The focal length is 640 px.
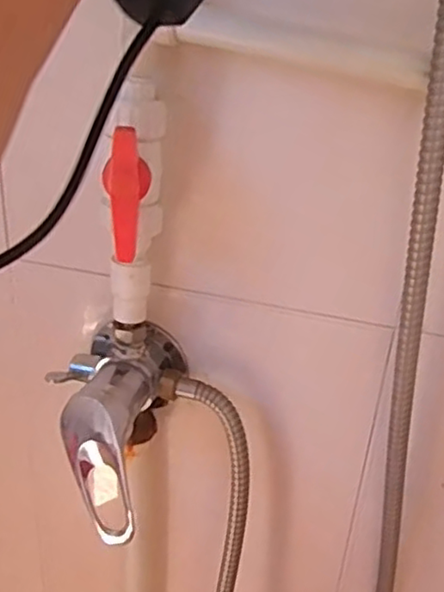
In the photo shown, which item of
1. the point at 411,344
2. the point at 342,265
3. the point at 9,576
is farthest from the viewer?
the point at 9,576

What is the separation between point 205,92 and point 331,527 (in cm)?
35.8

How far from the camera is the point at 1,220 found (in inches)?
19.92

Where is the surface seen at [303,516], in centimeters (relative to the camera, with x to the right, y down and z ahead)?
(7.0, 19.1, 53.5)

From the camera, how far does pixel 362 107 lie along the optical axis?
0.421m

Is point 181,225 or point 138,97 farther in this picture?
point 181,225

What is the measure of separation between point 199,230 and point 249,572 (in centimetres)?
34.7

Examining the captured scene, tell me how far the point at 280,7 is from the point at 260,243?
150 millimetres

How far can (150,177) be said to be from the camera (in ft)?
1.376

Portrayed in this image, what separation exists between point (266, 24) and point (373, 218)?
0.455 feet

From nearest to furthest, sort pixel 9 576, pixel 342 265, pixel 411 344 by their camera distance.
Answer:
pixel 411 344, pixel 342 265, pixel 9 576

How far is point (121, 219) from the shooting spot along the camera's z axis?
0.410 metres

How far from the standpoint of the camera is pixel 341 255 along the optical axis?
45.2 cm

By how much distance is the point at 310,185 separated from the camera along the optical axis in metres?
0.445

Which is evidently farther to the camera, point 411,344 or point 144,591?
point 144,591

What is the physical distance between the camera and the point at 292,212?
1.491ft

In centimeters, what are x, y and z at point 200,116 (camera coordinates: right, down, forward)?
(-1.3, -11.7, 43.5)

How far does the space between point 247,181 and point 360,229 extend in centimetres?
8.5

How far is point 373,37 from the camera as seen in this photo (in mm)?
407

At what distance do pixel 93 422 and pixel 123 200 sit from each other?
0.152 m

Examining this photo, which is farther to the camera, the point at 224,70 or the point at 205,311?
the point at 205,311

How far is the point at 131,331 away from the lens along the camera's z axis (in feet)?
1.582

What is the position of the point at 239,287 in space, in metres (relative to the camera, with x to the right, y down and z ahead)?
(0.014, -0.005, 0.479)
